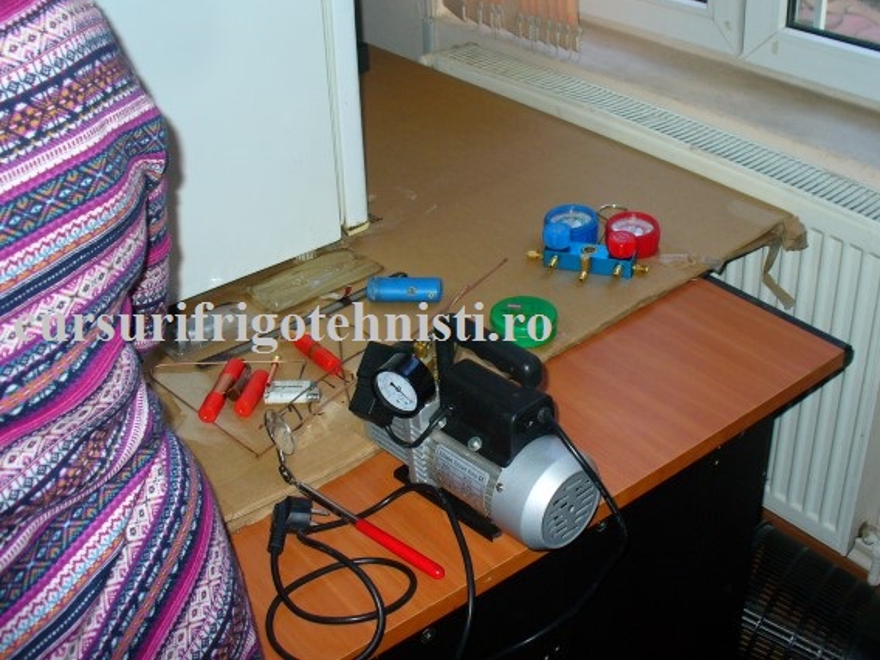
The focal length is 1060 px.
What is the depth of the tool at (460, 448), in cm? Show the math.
Edges: (360, 358), (600, 500)
Physical span across the view ≈ 27.5 cm
Span in pixels = √((600 − 360)² + (500 − 358)²) = 279 px
Distance from the camera = focal length × physical span / span in pixels = 1060 × 27.5 / 279 = 104.5 cm
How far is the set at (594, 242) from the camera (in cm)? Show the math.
Edges: (529, 251), (655, 256)
Physical span across the view ≈ 17.6 cm
Span in pixels = √((655 − 529)² + (256 − 251)²) = 126 px
Distance from the camera = focal length × physical span / span in pixels = 1060 × 17.6 / 126 = 148.1 cm
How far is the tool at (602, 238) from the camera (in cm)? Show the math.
Edges: (528, 252), (656, 255)
Physical span across the view ≈ 17.9 cm
Span in pixels = √((656 − 528)² + (255 − 252)²) = 128 px
Distance from the camera = focal length × physical span / span in pixels = 1060 × 17.9 / 128 = 148.2 cm
